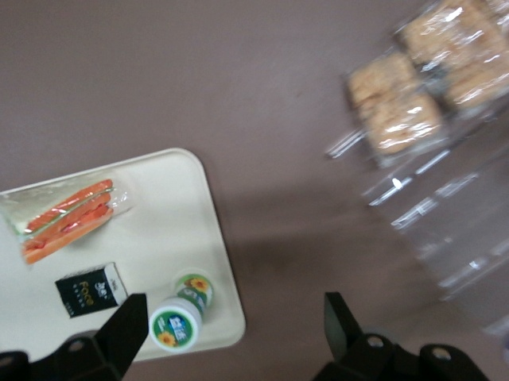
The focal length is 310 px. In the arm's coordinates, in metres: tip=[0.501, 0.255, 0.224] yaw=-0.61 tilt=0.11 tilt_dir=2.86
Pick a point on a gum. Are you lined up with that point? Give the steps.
Gum: at (181, 318)
Where the gripper would land: (270, 204)
Gap right in the image ≈ -0.084 m
Gap up in the image ≈ -0.098 m
Image right, in the arm's axes = (cos(yaw), sin(yaw)) = (cos(-0.61), sin(-0.61)) = (0.820, -0.573)
Image up, in the arm's axes = (-sin(yaw), cos(yaw)) = (0.573, 0.820)
Move = gap right * image right + gap up * image up = -0.084 * (0.820, -0.573) + (-0.098) * (0.573, 0.820) = (-0.125, -0.032) m
Target = tip + move = (0.501, 0.255) + (-0.125, -0.032) = (0.376, 0.223) m
Length of the move = sqrt((-0.125)^2 + (-0.032)^2) = 0.129 m
Lined up (within 0.02 m)? 0.129 >= 0.02, so no
